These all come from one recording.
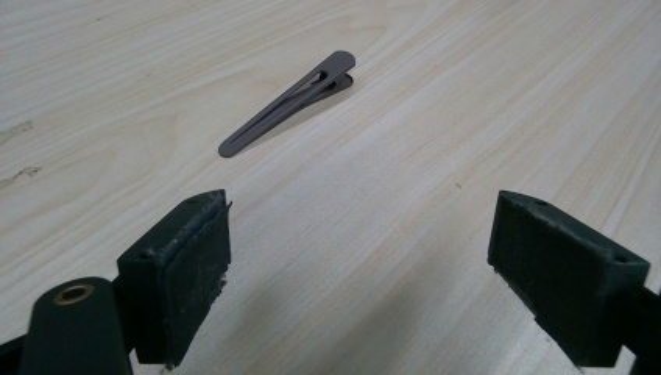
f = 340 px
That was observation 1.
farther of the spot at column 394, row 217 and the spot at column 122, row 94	spot at column 122, row 94
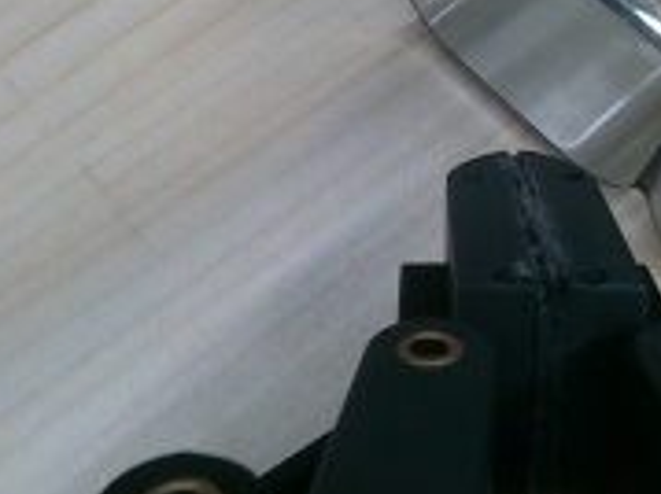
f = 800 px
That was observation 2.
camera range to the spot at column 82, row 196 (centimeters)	15
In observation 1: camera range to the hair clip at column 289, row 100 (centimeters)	16
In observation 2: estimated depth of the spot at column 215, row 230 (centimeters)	14
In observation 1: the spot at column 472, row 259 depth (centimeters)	13
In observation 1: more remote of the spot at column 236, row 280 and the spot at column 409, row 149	spot at column 409, row 149
